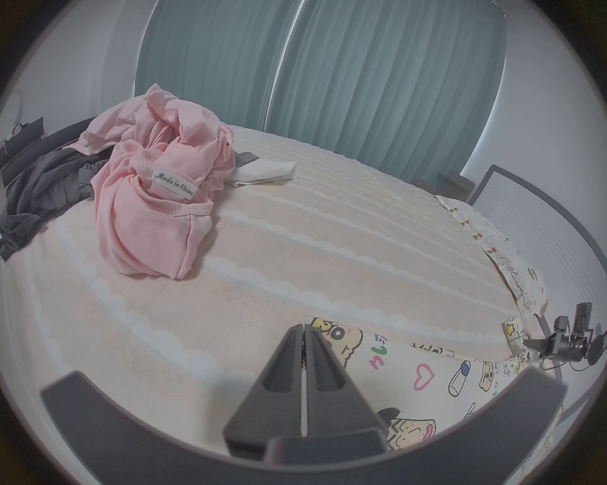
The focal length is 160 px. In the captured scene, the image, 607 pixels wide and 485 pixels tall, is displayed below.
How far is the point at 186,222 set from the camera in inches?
4.50

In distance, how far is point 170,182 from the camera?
10.8 centimetres

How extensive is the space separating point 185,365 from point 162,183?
13.2 cm

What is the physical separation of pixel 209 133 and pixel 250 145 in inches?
17.46

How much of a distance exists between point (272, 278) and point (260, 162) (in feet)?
0.766

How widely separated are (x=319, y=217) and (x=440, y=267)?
0.236m

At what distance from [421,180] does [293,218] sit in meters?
1.523

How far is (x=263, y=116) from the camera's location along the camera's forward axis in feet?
3.309

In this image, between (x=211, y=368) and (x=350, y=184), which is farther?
(x=350, y=184)

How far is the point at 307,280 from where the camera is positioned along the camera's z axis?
14.9cm

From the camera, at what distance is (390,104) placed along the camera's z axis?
83.5 cm

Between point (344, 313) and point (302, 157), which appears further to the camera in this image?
point (302, 157)

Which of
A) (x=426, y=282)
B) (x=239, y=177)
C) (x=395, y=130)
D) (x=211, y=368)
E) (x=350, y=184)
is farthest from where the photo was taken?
(x=395, y=130)

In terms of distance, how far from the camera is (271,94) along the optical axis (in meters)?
0.906

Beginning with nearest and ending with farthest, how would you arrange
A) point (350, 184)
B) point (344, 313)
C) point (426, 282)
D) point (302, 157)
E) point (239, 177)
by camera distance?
point (344, 313), point (426, 282), point (239, 177), point (350, 184), point (302, 157)

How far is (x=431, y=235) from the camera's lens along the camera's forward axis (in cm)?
34.0

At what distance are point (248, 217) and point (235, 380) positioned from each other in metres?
0.168

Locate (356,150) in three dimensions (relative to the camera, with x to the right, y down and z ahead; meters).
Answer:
(0.399, -0.686, 1.088)

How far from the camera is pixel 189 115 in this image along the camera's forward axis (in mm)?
126

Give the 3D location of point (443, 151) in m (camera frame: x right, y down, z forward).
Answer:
(1.158, -0.748, 0.972)

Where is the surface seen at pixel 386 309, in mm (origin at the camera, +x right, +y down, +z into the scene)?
(83, 66, 144)

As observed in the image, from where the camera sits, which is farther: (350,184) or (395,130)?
(395,130)

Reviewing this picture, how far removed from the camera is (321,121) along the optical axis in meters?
0.995
